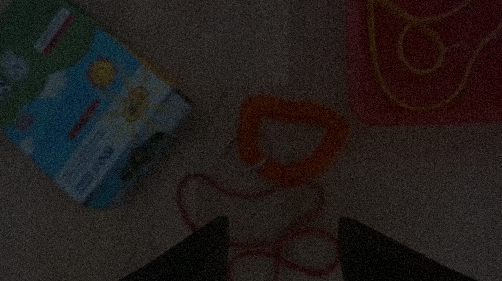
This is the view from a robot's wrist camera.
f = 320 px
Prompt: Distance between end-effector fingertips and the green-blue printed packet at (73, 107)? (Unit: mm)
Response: 118 mm

